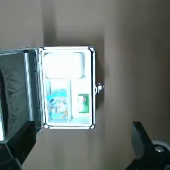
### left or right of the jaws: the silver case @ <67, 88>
Left

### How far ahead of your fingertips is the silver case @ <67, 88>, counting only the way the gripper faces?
359 mm

